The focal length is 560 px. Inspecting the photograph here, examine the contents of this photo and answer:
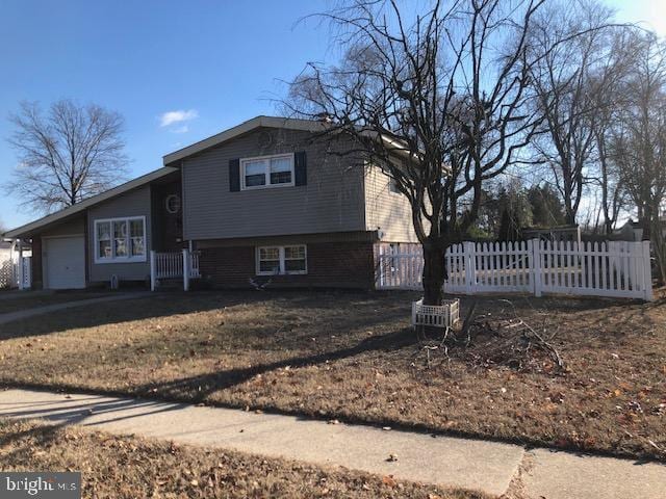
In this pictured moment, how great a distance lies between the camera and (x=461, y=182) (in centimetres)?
1042

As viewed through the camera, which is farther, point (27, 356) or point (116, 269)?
point (116, 269)

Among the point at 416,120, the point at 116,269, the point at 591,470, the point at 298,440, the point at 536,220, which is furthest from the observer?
the point at 536,220

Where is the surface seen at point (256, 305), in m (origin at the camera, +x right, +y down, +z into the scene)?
(-1.82, 1.33, 13.26)

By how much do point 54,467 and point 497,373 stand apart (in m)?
4.91

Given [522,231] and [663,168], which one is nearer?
[663,168]

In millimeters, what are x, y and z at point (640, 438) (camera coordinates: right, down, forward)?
(2619, 1609, 4742)

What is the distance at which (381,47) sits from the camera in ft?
29.3

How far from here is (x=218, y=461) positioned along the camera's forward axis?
178 inches

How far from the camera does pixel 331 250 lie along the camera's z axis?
52.5 feet

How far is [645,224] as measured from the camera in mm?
18297

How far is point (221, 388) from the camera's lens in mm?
6746

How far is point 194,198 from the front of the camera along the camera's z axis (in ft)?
57.7

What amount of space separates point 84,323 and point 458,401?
9.28 m

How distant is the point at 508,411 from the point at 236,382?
3.31m

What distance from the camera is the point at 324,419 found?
566cm

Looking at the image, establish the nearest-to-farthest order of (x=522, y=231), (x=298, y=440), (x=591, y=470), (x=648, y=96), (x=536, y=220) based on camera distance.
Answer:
(x=591, y=470)
(x=298, y=440)
(x=648, y=96)
(x=522, y=231)
(x=536, y=220)

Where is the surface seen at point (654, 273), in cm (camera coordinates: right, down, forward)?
(1154, 88, 2002)

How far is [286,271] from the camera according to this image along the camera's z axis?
16.8 meters

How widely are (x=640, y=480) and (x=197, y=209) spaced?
15216 millimetres

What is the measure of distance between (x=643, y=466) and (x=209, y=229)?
14594 mm

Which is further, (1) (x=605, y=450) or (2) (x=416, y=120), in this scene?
(2) (x=416, y=120)

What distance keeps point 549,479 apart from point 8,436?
15.6 ft
